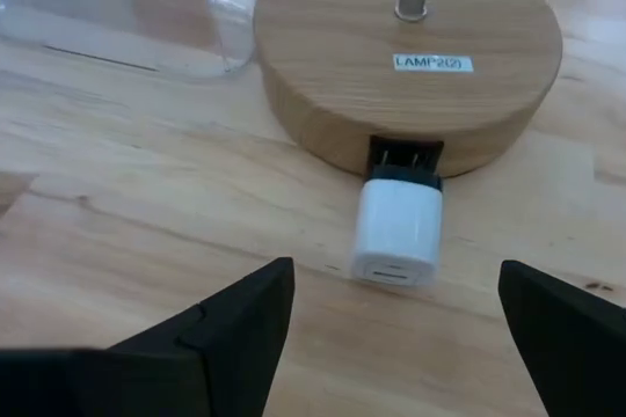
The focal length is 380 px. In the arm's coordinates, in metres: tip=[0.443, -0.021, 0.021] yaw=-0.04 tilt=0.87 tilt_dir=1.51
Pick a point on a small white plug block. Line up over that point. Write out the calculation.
Small white plug block: pixel (397, 232)
Going straight down, the gripper lands at: (389, 306)
Offset right in the image ≈ 0.000 m
Offset up in the image ≈ 0.017 m
Image right, in the arm's axes = (cos(yaw), sin(yaw)) = (cos(-0.04), sin(-0.04)) = (0.999, -0.040)
Image up, in the arm's axes = (-sin(yaw), cos(yaw)) = (0.040, 0.999)
Move = offset right * image right + offset up * image up = 0.000 * (0.999, -0.040) + 0.017 * (0.040, 0.999) = (0.001, 0.017) m
New position = tip + move = (0.443, -0.021) + (0.001, 0.017) = (0.444, -0.004) m
Distance to move = sqrt(0.001^2 + 0.017^2) = 0.017 m
Already lined up (within 0.02 m)? 0.017 < 0.02, so yes
